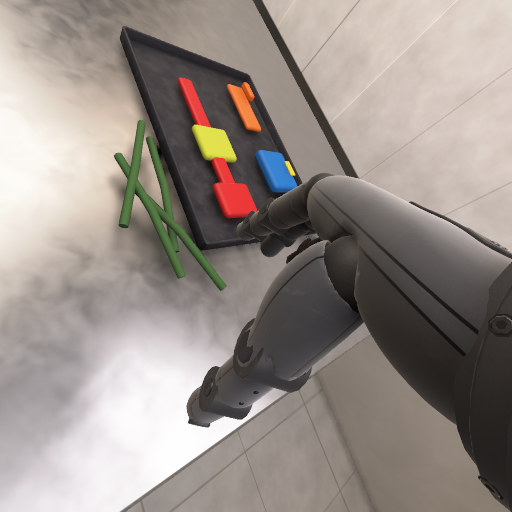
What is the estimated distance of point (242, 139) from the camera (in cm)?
84.0

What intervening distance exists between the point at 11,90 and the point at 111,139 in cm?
16.5

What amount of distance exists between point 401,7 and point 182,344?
1.35m

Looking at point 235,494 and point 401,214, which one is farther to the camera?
point 235,494

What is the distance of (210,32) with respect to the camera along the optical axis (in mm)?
1014

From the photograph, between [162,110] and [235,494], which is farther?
[235,494]

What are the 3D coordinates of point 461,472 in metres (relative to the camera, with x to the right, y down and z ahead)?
(0.884, 0.932, 1.232)

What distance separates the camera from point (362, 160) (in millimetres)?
1212

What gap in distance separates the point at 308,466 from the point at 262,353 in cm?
173.7

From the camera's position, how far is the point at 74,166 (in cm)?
50.8

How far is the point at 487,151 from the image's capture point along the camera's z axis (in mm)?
917

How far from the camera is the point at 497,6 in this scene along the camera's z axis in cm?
85.4

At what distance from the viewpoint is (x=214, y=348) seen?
0.52m

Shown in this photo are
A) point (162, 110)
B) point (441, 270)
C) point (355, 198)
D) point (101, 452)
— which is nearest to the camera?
point (441, 270)

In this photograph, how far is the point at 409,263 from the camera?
0.07m

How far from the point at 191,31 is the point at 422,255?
1.17 meters

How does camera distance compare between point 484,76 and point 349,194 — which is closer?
point 349,194

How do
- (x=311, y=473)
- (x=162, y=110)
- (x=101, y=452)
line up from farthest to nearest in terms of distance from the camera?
(x=311, y=473) → (x=162, y=110) → (x=101, y=452)

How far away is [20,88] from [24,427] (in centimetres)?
55.0

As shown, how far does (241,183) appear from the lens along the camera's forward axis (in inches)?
29.62

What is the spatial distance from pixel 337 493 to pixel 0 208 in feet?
6.15

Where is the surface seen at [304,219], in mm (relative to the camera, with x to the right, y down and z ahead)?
(26, -19, 151)

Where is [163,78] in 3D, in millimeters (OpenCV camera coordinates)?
(-241, -462, 746)
